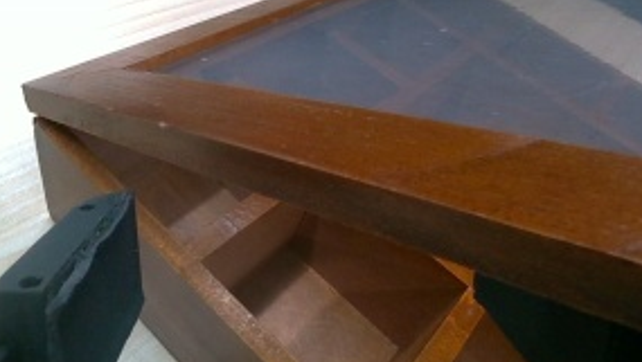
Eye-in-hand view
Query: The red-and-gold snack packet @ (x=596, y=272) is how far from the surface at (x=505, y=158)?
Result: Not in frame
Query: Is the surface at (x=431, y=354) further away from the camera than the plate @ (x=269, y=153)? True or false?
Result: Not in frame
Query: what is distance of the raised lid @ (x=370, y=145) to the camera
Result: 79 millimeters
